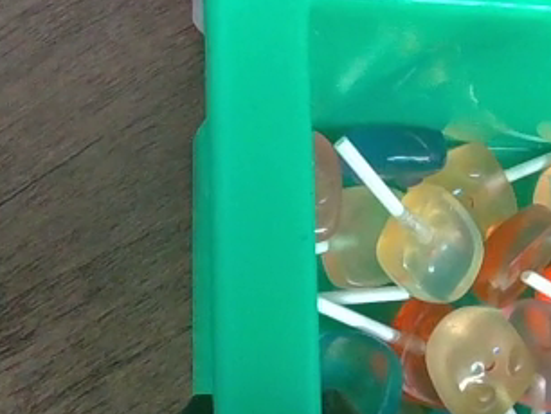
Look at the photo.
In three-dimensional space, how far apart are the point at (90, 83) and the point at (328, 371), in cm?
7.3 cm.
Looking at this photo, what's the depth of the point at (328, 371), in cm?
12.9 cm.
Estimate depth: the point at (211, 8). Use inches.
2.7 in.
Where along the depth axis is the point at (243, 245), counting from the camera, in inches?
2.7 in.
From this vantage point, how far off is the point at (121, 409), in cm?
13.9 cm.
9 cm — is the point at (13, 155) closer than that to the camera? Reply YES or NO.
NO.
